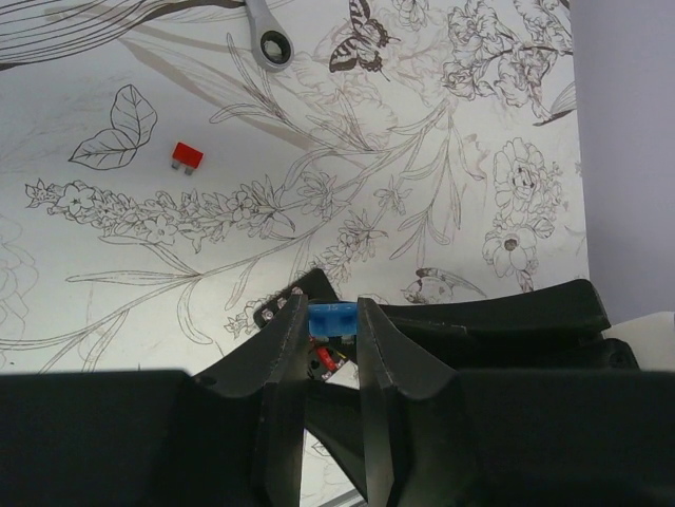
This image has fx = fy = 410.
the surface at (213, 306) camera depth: 0.309 meters.
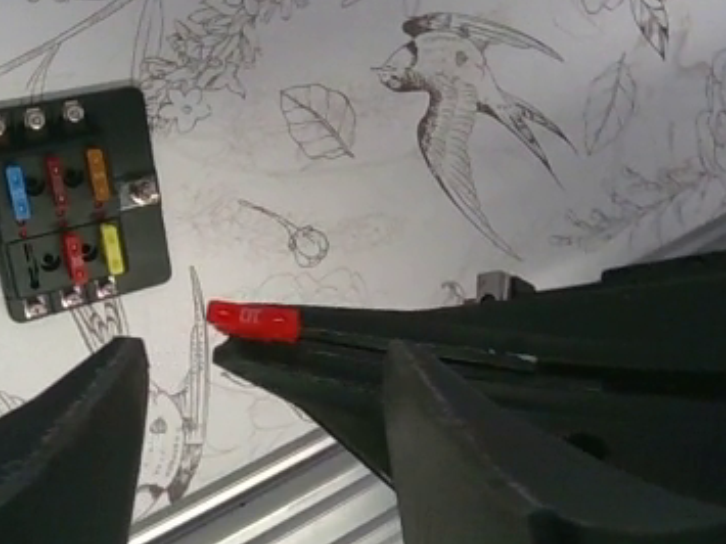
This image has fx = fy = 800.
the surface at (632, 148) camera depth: 0.501 meters.
